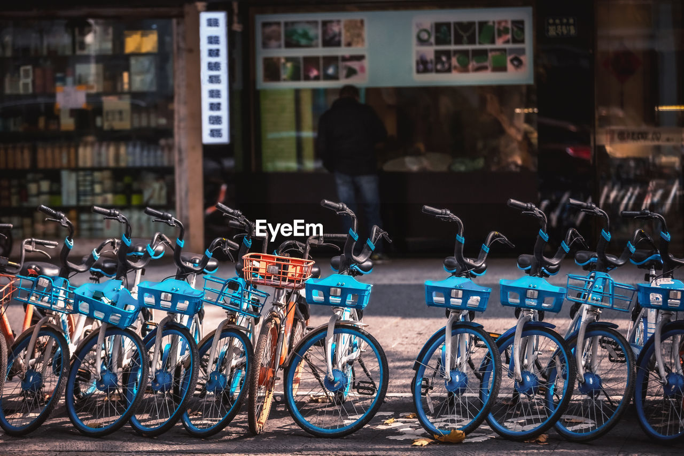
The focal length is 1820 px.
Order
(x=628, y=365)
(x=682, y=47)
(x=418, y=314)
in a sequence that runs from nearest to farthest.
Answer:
(x=628, y=365), (x=418, y=314), (x=682, y=47)

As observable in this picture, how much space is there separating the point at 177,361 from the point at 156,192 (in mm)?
13453

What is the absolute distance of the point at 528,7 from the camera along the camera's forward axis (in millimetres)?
22312

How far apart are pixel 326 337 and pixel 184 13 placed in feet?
42.5

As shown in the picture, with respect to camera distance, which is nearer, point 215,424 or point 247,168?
point 215,424

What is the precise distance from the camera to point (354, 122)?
2208 centimetres

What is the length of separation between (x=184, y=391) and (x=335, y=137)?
12.0 meters

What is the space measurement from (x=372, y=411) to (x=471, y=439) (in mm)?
604

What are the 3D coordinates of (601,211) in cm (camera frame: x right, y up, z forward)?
(150, 10, 1052)

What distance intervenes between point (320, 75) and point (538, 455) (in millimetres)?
13938

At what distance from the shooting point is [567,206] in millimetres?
22156

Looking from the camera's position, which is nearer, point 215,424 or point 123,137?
point 215,424

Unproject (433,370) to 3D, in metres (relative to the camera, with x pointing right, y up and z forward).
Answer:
(0.53, -0.81, 10.41)

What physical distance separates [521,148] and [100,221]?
18.9 feet

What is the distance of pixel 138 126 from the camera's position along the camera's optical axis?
23.8 m

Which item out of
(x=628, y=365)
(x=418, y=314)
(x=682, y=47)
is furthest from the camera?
(x=682, y=47)

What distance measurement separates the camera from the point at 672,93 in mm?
22422

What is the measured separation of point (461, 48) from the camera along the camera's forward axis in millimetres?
22734

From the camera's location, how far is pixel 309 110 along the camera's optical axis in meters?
23.4

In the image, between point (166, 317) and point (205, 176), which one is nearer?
point (166, 317)

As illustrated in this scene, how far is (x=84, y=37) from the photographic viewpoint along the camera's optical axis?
77.9 ft

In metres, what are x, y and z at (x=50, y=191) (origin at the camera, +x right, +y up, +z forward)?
(-3.89, 0.49, 24.25)

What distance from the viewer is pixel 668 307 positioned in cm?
1013
